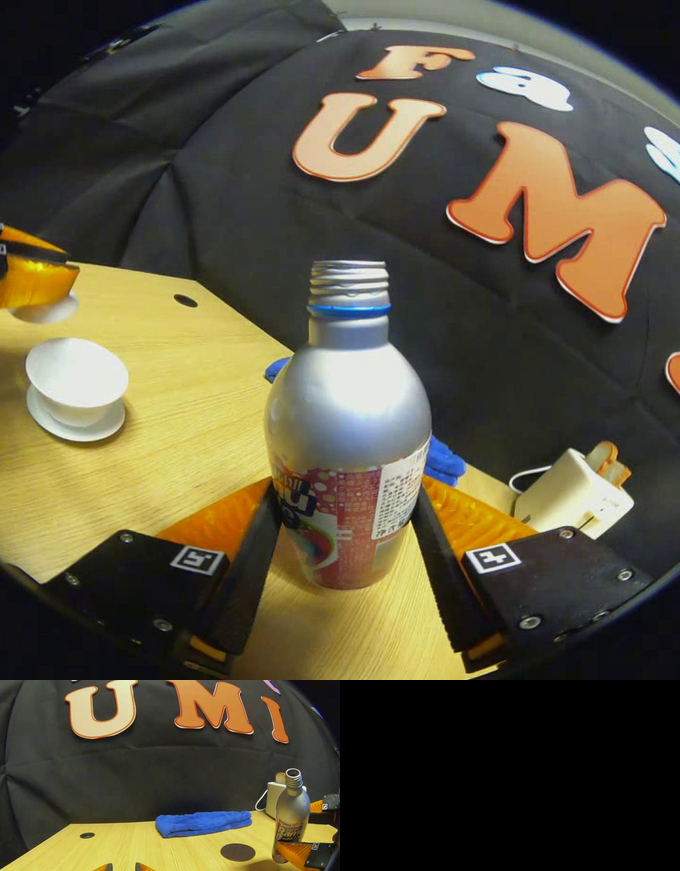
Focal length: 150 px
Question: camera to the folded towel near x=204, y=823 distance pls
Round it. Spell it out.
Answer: Forty-nine centimetres

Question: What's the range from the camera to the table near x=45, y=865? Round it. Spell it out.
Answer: Nineteen centimetres

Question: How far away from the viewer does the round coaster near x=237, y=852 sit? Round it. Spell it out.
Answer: Thirty-one centimetres

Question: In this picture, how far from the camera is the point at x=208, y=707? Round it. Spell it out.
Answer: Fifty-three centimetres

